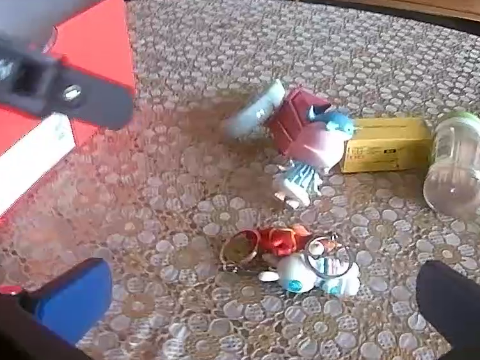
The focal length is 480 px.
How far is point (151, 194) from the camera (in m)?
0.347
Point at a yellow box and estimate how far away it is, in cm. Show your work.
Position in the image: (384, 144)
Edges: (385, 117), (387, 170)
Span in the image = √((387 − 385)² + (170 − 117)²) = 53 px
Actual span ≈ 4.2 cm
Depth = focal length × actual span ÷ span in the image = 480 × 4.2 ÷ 53 = 38.0 cm
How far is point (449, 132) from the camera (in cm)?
34.1
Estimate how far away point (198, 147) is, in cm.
39.5
